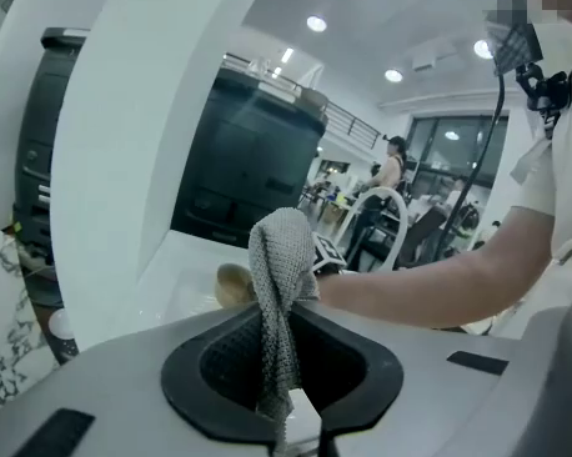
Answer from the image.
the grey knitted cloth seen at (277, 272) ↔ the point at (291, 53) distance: 6.0 meters
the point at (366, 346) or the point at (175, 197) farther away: the point at (175, 197)
